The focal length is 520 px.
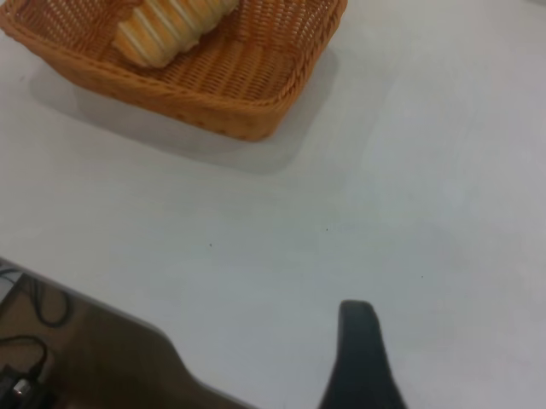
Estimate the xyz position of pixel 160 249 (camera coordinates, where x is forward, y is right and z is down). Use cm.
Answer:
(46.4, -9.7, 3.7)

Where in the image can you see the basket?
(222,93)

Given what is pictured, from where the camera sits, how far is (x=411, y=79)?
58.5cm

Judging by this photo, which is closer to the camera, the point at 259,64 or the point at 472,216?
the point at 472,216

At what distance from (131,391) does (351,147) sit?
90.7cm

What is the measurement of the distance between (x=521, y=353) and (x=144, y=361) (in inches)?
38.23

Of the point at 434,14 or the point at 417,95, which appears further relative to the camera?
the point at 434,14

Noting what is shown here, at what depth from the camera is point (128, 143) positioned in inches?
20.55

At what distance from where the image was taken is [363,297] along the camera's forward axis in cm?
44.8

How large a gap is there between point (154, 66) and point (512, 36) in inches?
16.66

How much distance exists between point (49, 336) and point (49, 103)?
87.8 cm

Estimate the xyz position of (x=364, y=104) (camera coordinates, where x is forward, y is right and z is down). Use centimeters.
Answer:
(56.4, 10.4, -11.3)

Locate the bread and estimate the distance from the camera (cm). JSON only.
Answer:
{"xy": [167, 25], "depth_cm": 52.0}

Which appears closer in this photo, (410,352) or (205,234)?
(410,352)

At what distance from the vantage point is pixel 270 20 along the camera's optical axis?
569 mm

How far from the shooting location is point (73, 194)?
48.9 cm

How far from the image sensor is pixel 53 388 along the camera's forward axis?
3.911 ft

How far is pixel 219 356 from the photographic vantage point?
1.373 ft

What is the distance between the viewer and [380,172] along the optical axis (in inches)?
20.36
